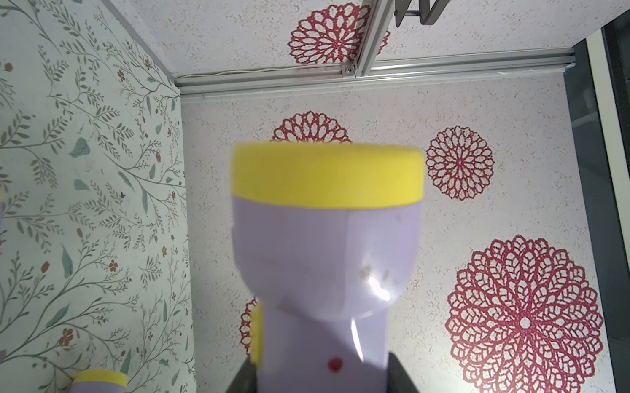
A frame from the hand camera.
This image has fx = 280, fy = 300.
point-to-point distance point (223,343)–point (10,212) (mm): 488
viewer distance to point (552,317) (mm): 654
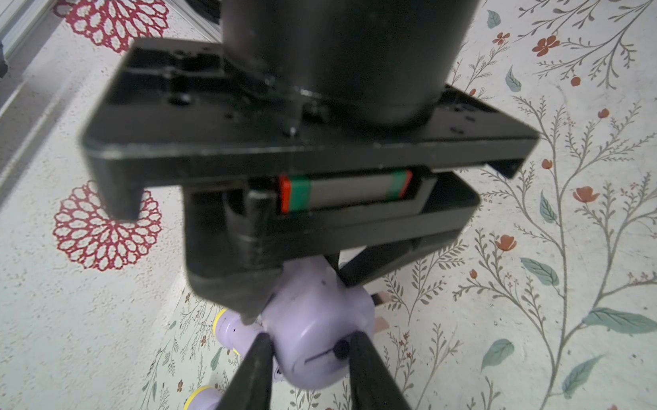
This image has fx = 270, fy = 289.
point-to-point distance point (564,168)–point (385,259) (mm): 189
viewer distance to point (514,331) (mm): 188
